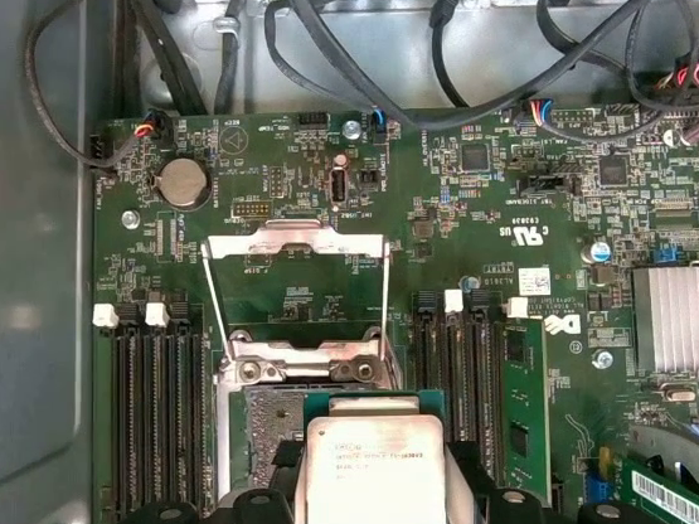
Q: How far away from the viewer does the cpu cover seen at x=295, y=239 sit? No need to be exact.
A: ~21 cm.
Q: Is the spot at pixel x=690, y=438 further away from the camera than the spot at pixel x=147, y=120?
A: No.
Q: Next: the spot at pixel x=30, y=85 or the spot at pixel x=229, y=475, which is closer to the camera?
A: The spot at pixel x=30, y=85.
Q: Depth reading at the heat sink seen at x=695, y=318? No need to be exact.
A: ~20 cm.
